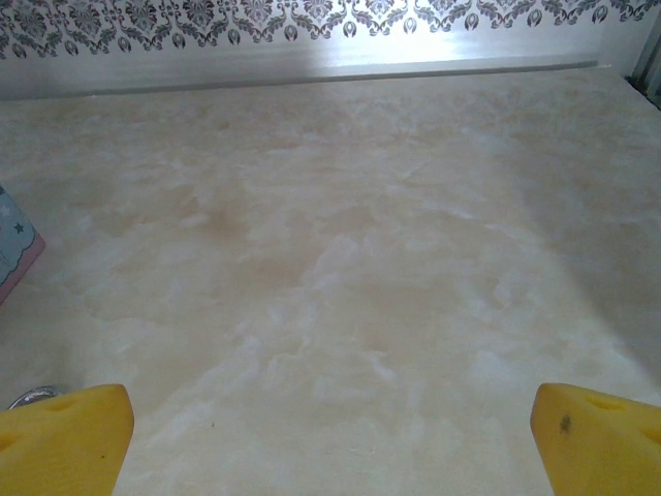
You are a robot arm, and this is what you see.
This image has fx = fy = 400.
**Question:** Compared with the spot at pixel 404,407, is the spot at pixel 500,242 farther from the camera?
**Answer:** yes

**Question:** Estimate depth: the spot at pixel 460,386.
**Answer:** 178 mm

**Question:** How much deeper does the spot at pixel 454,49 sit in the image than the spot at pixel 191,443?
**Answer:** 243 mm

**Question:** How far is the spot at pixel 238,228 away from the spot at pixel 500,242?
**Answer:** 163 mm

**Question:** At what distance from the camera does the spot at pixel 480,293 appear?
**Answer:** 213 mm

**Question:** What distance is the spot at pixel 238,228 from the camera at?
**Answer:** 264 mm

